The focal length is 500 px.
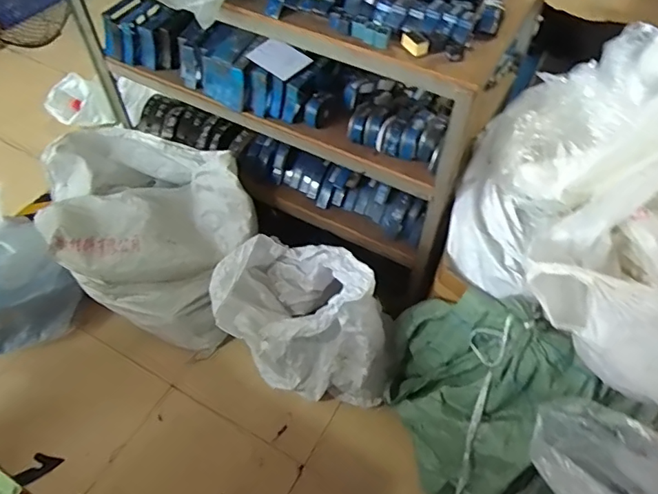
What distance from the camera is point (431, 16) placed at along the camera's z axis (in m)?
1.00

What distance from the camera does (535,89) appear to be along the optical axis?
116.5cm

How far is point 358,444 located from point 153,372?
0.66 m

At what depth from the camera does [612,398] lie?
1.04 m

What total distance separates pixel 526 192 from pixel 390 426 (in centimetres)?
87.4

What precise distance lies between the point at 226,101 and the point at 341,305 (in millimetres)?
625

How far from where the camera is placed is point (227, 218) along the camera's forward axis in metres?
1.45

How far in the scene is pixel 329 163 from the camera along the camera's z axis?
150.5cm

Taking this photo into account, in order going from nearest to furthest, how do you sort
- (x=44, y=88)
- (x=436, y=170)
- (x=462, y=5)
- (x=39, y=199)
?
(x=462, y=5), (x=436, y=170), (x=39, y=199), (x=44, y=88)

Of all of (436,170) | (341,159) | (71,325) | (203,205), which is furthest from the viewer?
(71,325)

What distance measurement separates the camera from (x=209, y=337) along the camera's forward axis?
5.224ft

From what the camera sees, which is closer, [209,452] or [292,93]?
[292,93]

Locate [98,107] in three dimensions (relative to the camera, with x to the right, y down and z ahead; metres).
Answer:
(-0.906, -0.549, 2.018)

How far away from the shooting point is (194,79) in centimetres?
137.2

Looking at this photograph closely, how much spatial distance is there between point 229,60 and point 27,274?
82.9 cm

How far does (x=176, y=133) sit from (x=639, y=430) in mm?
1439

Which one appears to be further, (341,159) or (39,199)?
(39,199)

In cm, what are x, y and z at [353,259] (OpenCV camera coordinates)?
(6.0, 3.0, 120.1)

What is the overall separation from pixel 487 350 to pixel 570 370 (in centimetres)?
18.0

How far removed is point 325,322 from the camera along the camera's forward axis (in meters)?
1.23

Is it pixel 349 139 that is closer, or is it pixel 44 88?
pixel 349 139

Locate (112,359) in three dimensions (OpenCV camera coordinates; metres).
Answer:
(-0.656, 0.340, 1.557)

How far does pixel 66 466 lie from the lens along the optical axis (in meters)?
1.40
